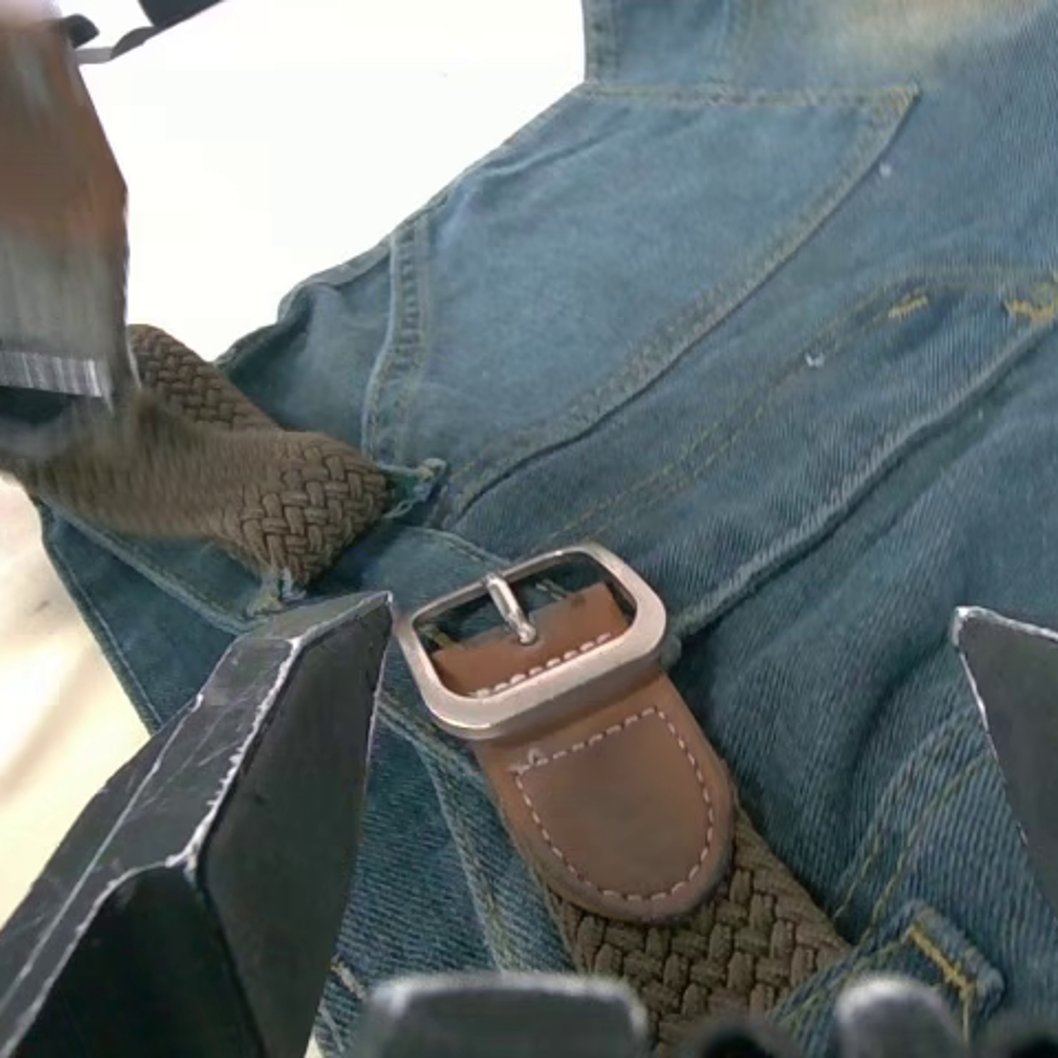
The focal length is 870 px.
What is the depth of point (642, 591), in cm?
15.5
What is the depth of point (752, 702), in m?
0.14
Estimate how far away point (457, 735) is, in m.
0.14
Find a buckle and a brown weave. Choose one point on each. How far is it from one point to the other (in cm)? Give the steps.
Buckle: pixel (602, 671), depth: about 14.1 cm
Brown weave: pixel (759, 937), depth: about 11.6 cm
Gap across the image: about 3.9 cm
Depth gap = 14.1 - 11.6 = 2.5 cm
Distance = sqrt(gap across the image^2 + depth gap^2) = sqrt(3.9^2 + 2.5^2) = 4.6 cm
